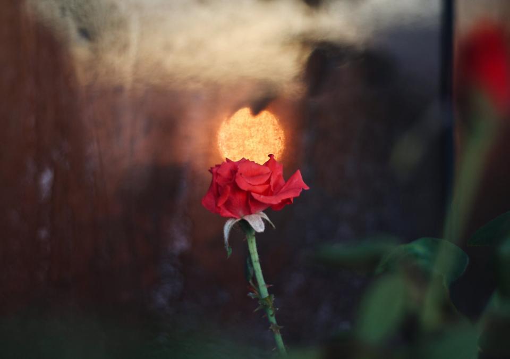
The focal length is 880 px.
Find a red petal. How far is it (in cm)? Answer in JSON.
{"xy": [275, 174], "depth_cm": 62.5}
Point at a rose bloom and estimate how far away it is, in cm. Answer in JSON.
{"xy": [251, 188], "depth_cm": 60.5}
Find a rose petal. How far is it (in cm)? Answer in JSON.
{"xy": [285, 190], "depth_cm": 62.2}
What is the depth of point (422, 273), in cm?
56.4
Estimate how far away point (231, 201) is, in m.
0.610
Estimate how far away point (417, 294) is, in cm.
52.9
